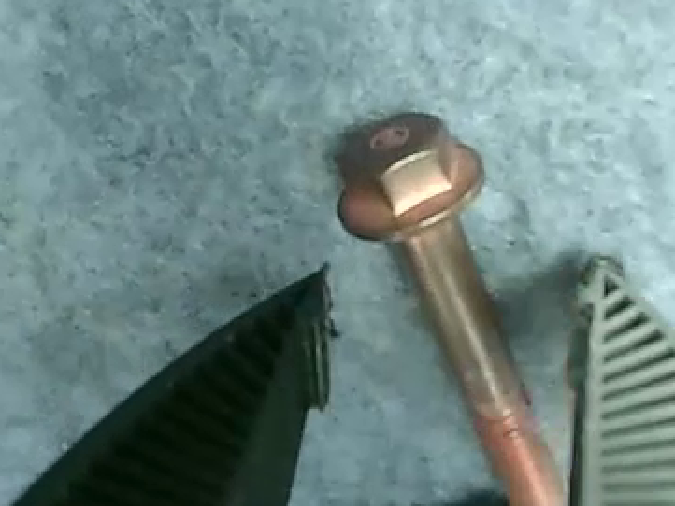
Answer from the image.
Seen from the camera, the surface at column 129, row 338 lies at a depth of 15 cm.
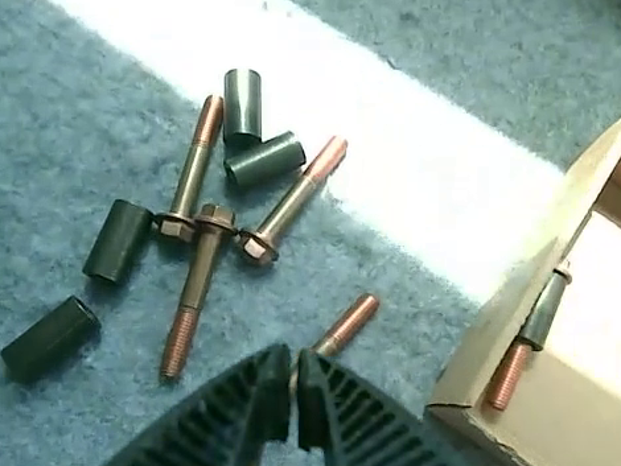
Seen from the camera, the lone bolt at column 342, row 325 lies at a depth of 25 cm.
